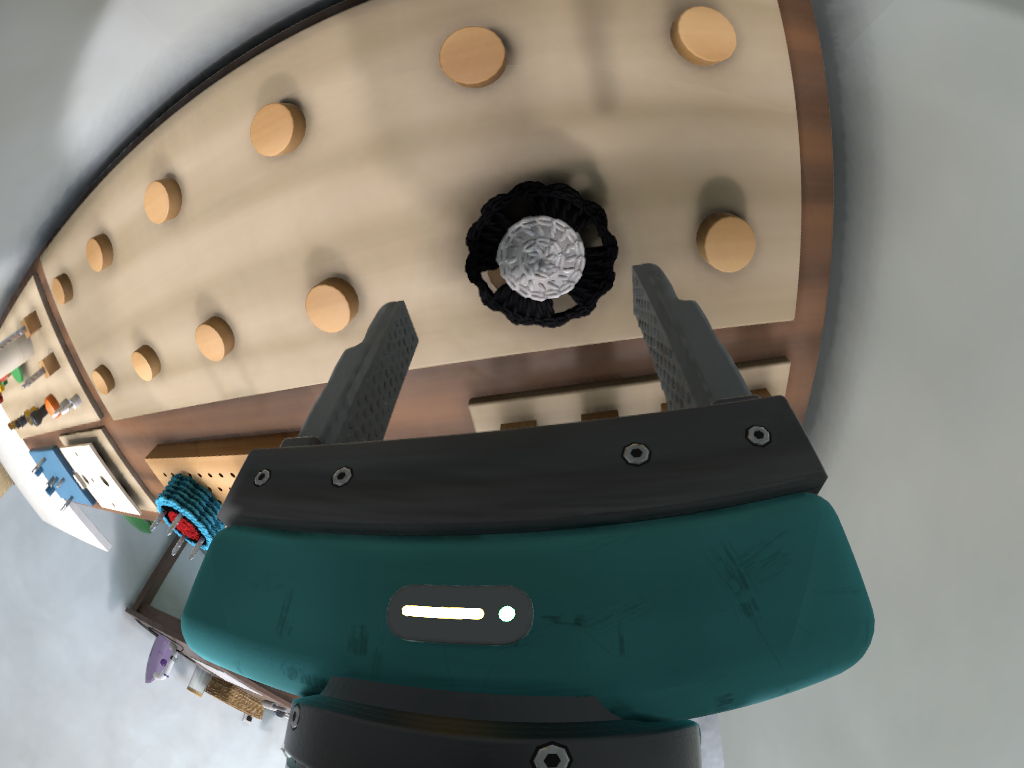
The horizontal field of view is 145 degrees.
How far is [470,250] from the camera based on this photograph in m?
0.171

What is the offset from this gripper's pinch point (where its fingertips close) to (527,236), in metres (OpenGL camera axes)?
(0.004, 0.033, -0.017)

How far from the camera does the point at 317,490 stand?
6.6 centimetres

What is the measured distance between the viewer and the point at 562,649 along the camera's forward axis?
39 millimetres

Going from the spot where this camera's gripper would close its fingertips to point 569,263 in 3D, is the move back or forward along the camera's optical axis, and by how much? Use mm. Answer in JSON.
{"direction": "forward", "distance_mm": 22}

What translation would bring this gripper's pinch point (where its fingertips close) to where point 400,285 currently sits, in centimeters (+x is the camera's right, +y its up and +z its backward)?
(-6.0, 2.0, -5.0)

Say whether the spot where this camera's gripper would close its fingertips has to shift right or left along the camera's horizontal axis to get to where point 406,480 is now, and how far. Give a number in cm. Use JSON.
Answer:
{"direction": "left", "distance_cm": 2.0}

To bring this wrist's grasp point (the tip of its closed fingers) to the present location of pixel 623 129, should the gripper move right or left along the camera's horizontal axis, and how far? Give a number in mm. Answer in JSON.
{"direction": "right", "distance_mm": 47}

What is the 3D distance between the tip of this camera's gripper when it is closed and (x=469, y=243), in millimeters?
43

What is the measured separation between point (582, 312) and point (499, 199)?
0.063 meters

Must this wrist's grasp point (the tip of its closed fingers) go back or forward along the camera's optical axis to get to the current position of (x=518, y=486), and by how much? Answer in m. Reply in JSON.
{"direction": "back", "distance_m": 0.090}

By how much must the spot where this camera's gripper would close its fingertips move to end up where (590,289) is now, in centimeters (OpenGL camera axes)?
(3.3, 1.2, -2.8)

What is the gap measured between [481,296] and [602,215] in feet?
0.214

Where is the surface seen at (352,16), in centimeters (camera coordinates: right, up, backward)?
(-7.5, 17.2, -12.4)

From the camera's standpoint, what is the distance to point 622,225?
0.175 m

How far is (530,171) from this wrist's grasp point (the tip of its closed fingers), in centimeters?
6.7

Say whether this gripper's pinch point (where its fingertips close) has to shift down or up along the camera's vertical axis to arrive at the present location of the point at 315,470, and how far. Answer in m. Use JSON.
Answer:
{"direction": "down", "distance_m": 0.047}

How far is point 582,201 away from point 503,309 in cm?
6.1

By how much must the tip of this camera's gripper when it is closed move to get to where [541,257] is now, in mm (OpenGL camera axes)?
(10, 25, -21)

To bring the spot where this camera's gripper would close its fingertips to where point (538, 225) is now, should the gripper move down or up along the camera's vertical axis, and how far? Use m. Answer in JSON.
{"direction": "up", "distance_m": 0.037}
